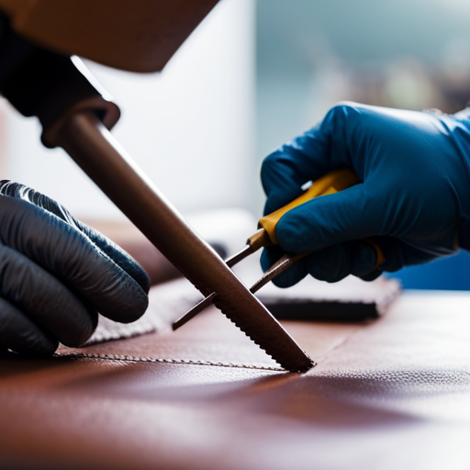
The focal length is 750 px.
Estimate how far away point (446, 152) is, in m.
0.411
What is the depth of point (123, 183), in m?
0.317
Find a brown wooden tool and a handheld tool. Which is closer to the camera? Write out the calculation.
Brown wooden tool: pixel (171, 232), depth ≈ 32.3 cm
Handheld tool: pixel (270, 236), depth ≈ 38.3 cm
Comparison: 32.3 < 38.3
Answer: brown wooden tool
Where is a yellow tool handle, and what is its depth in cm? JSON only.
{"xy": [311, 193], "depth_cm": 41.1}
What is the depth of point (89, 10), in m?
0.274
